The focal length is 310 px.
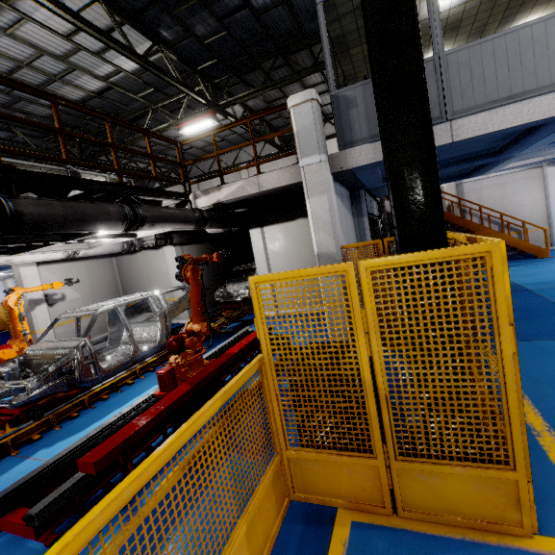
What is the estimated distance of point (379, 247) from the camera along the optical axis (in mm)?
6185

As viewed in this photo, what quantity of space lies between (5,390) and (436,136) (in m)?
9.45

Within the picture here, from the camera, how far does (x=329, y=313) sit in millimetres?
6677

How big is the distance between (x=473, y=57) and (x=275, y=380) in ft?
21.1

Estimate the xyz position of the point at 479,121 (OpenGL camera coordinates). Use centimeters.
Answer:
(362, 279, -541)

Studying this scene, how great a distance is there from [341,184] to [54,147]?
1503cm

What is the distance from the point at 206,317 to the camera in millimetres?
5888

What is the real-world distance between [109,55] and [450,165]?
10820 mm

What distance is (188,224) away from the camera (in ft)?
22.7

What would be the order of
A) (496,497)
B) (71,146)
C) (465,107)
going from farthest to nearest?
(71,146), (465,107), (496,497)

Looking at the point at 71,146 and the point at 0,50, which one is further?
the point at 71,146

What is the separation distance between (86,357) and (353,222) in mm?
7965

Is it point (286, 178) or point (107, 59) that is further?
point (107, 59)

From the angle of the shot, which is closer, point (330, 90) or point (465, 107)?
point (465, 107)

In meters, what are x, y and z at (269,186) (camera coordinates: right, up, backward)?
(-0.18, 2.11, -7.05)

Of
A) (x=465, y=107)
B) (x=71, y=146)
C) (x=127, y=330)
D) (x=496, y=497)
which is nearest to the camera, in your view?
(x=496, y=497)

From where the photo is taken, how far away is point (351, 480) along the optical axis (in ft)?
9.26

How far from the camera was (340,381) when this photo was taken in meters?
2.92

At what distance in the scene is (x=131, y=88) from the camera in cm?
1146

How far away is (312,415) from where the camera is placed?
3093 mm

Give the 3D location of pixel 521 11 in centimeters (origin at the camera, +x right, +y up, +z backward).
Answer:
(604, 660, -743)

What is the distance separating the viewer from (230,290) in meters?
13.8

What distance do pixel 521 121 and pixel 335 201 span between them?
135 inches
